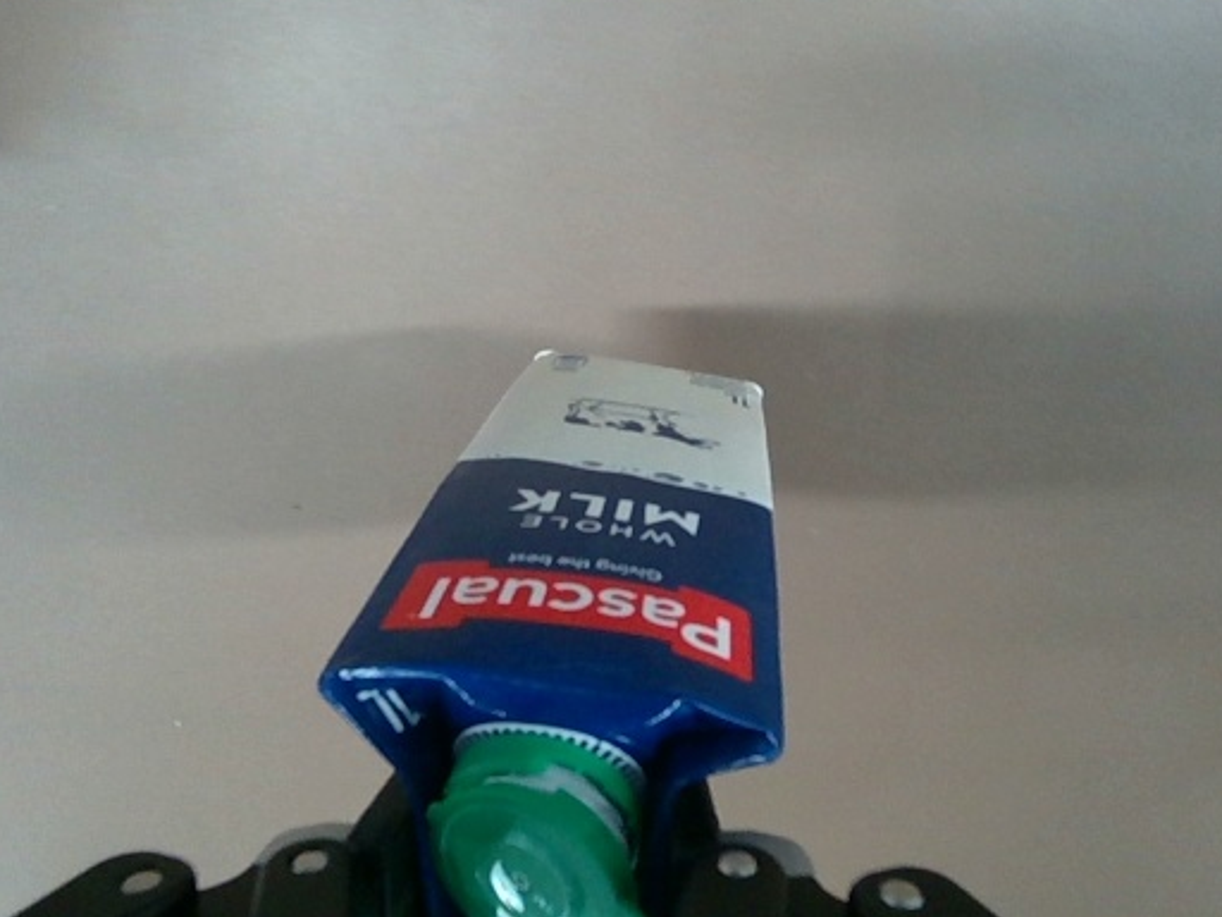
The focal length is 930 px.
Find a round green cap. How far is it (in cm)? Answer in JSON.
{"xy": [538, 817], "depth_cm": 11.9}
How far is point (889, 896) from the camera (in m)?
0.108
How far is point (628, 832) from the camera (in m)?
0.125
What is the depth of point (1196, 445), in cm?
39.2
